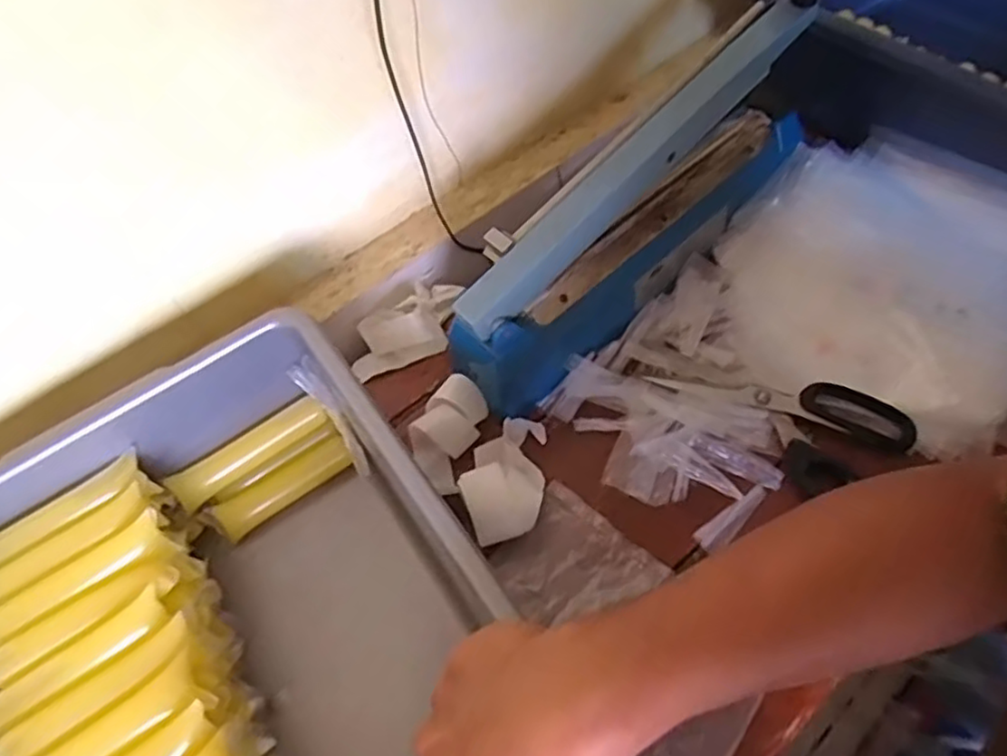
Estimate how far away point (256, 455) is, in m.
0.50
